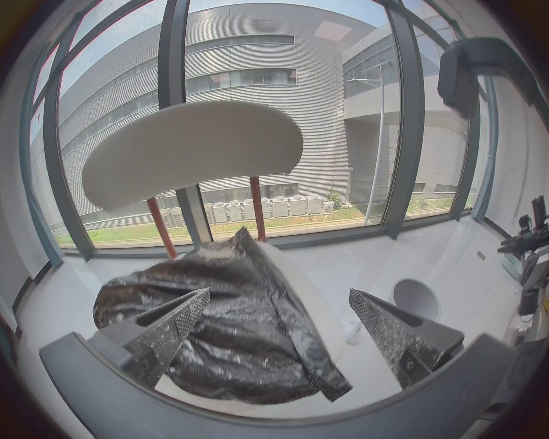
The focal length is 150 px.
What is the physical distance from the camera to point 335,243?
108.6cm

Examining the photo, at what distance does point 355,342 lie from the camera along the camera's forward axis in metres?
0.467
